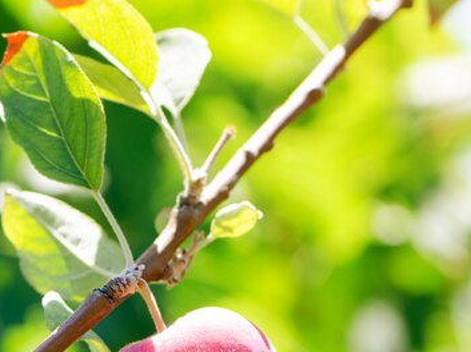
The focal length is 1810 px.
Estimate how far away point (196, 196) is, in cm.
64.5
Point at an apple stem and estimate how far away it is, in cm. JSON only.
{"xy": [151, 304], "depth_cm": 63.1}
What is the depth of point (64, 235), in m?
0.690
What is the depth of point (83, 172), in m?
0.657
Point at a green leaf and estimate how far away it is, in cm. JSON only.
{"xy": [52, 110], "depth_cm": 64.4}
